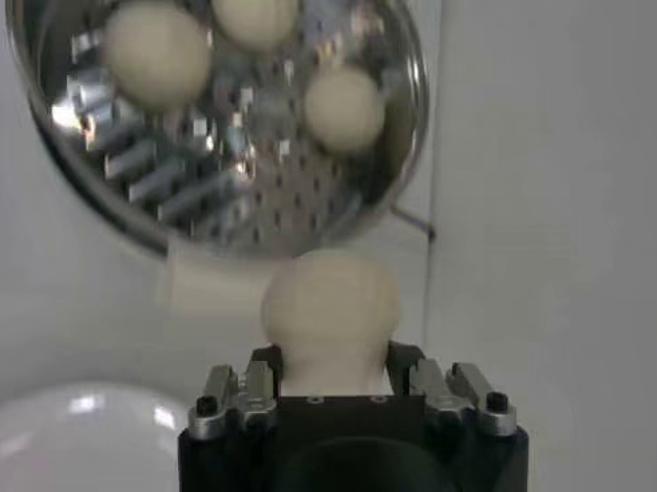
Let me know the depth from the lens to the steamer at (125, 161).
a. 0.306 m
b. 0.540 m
a
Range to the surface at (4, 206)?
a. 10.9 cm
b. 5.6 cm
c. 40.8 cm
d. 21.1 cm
c
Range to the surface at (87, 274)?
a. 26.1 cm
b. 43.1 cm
b
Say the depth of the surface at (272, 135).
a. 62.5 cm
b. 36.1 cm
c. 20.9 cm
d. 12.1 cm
b
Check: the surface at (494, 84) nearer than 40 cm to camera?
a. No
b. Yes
a
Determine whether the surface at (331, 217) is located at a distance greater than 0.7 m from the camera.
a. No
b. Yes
a
